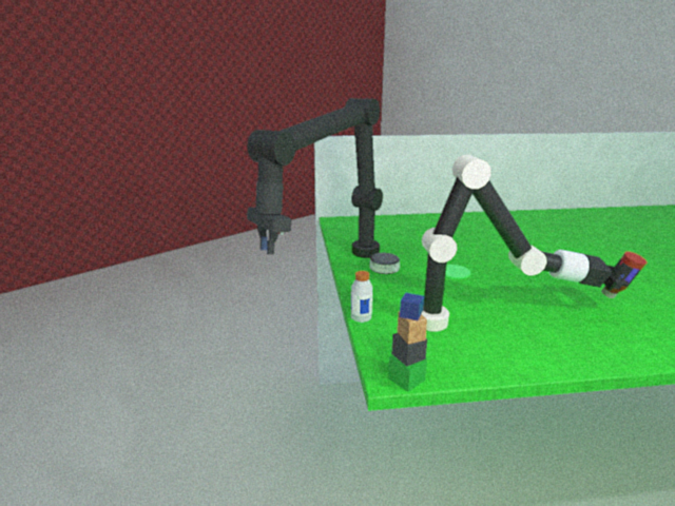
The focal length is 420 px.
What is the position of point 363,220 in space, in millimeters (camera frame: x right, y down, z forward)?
(78, -97, 1279)

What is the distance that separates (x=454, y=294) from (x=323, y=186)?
30.22 inches

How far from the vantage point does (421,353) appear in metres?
0.741

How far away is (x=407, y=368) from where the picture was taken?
0.730 m

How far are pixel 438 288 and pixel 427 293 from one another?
2.7 cm

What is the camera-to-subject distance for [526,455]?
5.359 ft

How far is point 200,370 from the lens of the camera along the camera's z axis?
6.931 feet

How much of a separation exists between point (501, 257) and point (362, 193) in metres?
0.478

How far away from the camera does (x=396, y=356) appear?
756 millimetres

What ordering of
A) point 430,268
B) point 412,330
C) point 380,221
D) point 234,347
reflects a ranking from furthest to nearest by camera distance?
point 234,347, point 380,221, point 430,268, point 412,330

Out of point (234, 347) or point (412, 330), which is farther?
point (234, 347)

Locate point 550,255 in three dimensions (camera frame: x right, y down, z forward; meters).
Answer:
(0.460, 0.006, 0.919)

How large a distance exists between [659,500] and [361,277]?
1.426 meters

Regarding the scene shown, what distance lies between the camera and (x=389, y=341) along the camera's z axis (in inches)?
35.09

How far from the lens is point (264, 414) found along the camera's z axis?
1.833 meters

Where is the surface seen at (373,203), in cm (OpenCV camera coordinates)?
(10.6, -14.3, 124.0)

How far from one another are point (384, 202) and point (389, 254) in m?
0.517

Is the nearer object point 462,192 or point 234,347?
point 462,192

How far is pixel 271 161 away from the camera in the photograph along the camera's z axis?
0.855m

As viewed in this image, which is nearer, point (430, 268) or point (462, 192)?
point (462, 192)

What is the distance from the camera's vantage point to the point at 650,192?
1845 millimetres

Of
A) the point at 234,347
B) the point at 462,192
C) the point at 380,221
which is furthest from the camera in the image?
the point at 234,347

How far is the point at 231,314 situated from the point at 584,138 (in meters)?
2.062
